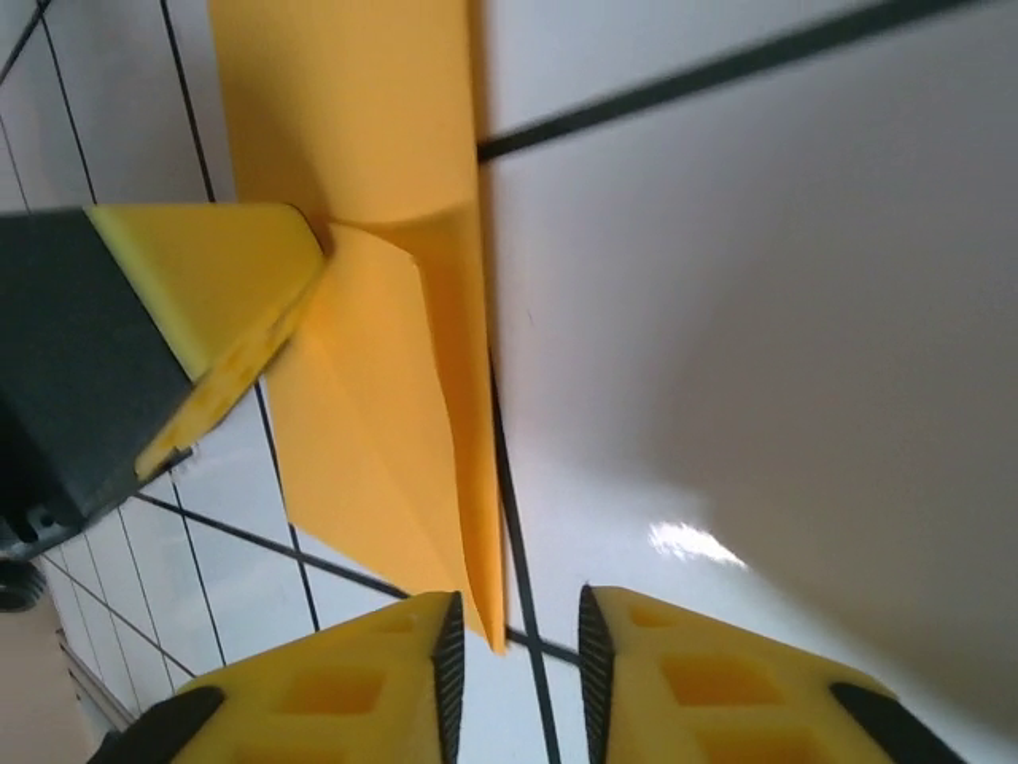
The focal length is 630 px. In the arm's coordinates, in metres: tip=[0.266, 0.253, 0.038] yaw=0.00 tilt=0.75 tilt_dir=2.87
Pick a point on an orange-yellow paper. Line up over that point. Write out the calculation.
Orange-yellow paper: pixel (347, 94)
Spot straight below the gripper: (625, 547)
Gap right in the image: about -0.066 m
Gap up in the image: about 0.082 m
Image right, in the arm's axes = (cos(yaw), sin(yaw)) = (cos(0.00), sin(0.00)) = (1.000, 0.000)
Image up, in the arm's axes = (-sin(yaw), cos(yaw)) = (0.000, 1.000)
Move = gap right * image right + gap up * image up = -0.066 * (1.000, 0.000) + 0.082 * (0.000, 1.000) = (-0.066, 0.082) m
New position = tip + move = (0.266, 0.253) + (-0.066, 0.082) = (0.200, 0.335) m
Length of the move = sqrt((-0.066)^2 + 0.082^2) = 0.105 m
Lined up before moving (within 0.02 m)? 0.105 >= 0.02, so no
